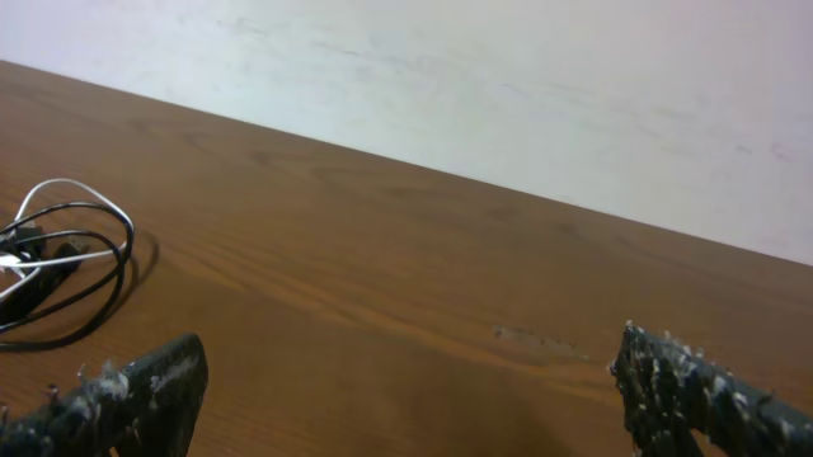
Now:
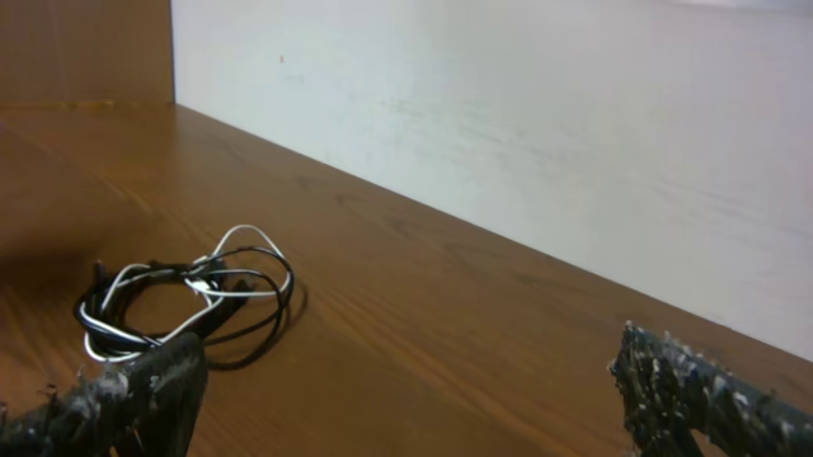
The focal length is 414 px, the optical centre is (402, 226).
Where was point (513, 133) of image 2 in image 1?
[367, 43]
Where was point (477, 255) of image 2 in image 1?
[348, 177]
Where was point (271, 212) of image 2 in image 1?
[100, 163]
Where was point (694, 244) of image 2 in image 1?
[545, 135]
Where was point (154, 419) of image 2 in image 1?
on the gripper
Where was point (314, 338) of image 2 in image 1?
[169, 290]
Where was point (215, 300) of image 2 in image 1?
[30, 272]
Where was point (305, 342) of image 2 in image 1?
[158, 296]
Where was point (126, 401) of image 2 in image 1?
on the gripper
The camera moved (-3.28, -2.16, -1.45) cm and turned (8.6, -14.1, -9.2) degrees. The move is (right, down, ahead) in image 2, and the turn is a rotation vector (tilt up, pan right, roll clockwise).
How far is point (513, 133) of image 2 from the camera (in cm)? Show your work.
Same point in image 1: (367, 43)
Lens distortion: small
Corrected for the turn = (367, 43) rotated by (-8.6, 14.1, 9.2) degrees = (492, 116)
Disparity in x = 492 - 513 = -21 px
Pixels from centre = 492 - 402 = 90 px
Depth = (focal length * move right - pixels from centre * move ahead) / disparity = (414 * (-3.28) - 90 * (-1.45)) / (-21) = (-1357.92 - (-130.5)) / (-21) = -1227.42 / (-21) = 58.4 cm
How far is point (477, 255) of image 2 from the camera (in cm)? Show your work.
Same point in image 1: (348, 177)
Lens distortion: small
Corrected for the turn = (348, 177) rotated by (-8.6, 14.1, 9.2) degrees = (454, 240)
Disparity in x = 454 - 477 = -23 px
Pixels from centre = 454 - 402 = 52 px
Depth = (focal length * move right - pixels from centre * move ahead) / disparity = (414 * (-3.28) - 52 * (-1.45)) / (-23) = (-1357.92 - (-75.4)) / (-23) = -1282.52 / (-23) = 55.8 cm
